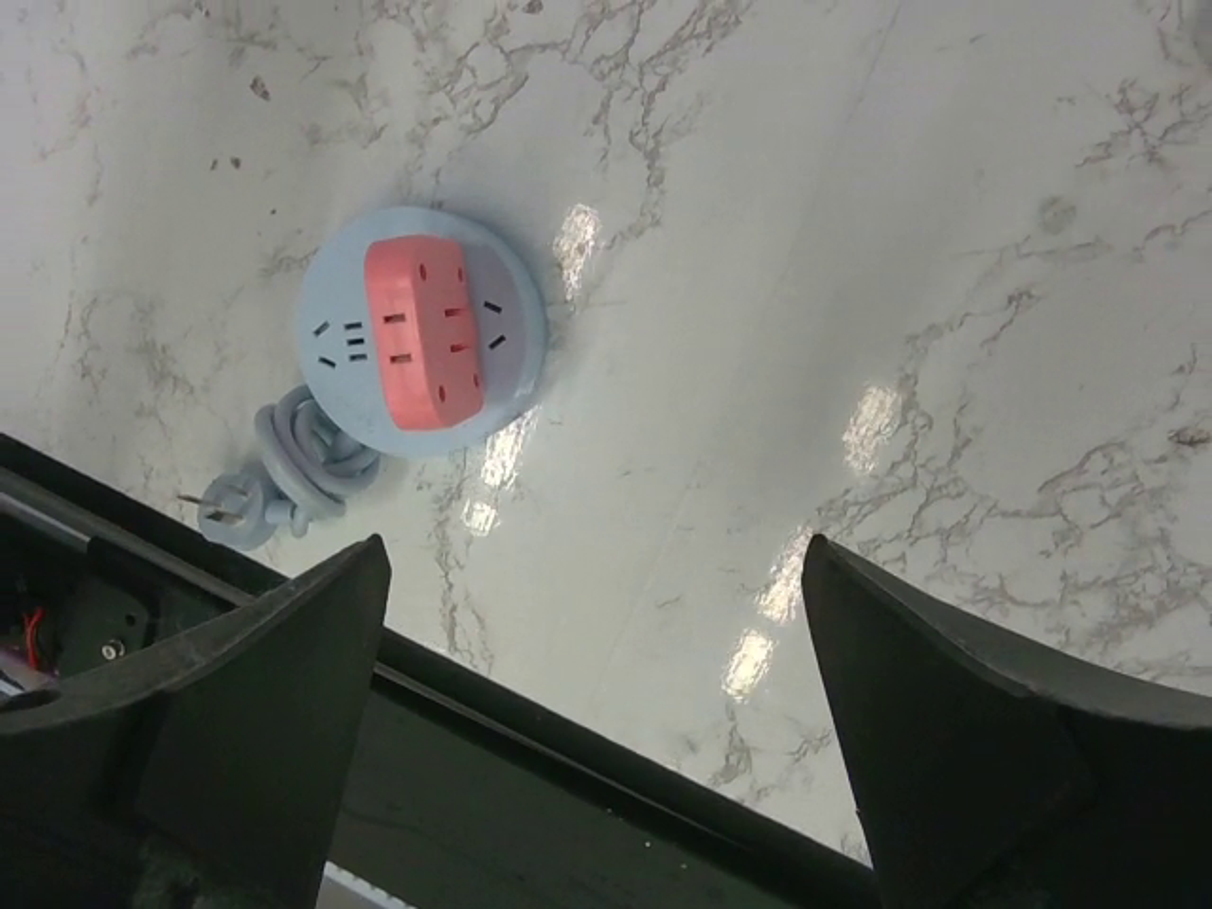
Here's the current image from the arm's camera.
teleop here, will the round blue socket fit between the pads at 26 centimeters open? yep
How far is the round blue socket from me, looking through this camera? 28.6 centimeters
